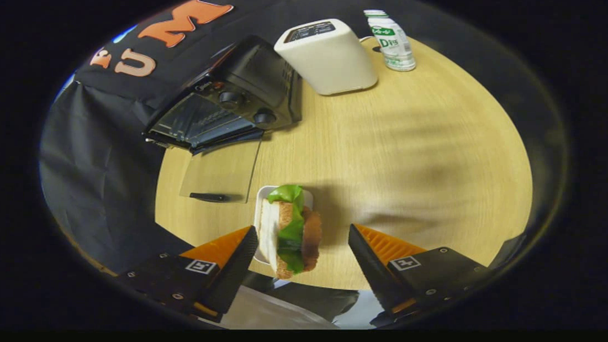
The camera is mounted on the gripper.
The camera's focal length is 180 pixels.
Estimate depth: the smooth cream-white plastic slot toaster @ (327, 56).
Around 8.2 inches
depth of the boxy black metal toaster oven @ (231, 100)
Around 8.2 inches
Which has the lower depth value, the spot at (304, 186) or the spot at (160, 93)?
The spot at (304, 186)
What distance is the spot at (300, 174) from the camera at?
Around 11.3 inches
Please tell me the depth of the spot at (353, 164) as seen from the camera.
Around 9.9 inches
What depth would a depth sensor at the camera report for the spot at (171, 105)?
Around 8.6 inches
i need the depth for the spot at (251, 70)
Around 8.6 inches
Give the 3D distance separating the smooth cream-white plastic slot toaster @ (327, 56) and the boxy black metal toaster oven @ (231, 100).
Around 6.1 inches
